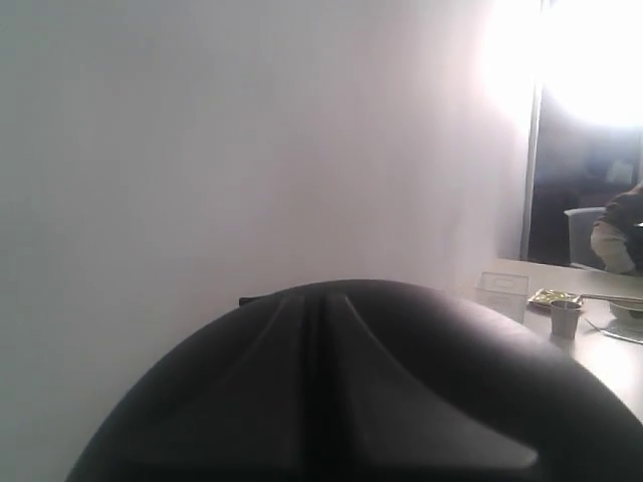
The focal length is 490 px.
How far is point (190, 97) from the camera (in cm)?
56.9
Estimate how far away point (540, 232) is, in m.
2.448
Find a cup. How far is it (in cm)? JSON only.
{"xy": [566, 311], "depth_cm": 126.0}
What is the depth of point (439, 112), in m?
1.261
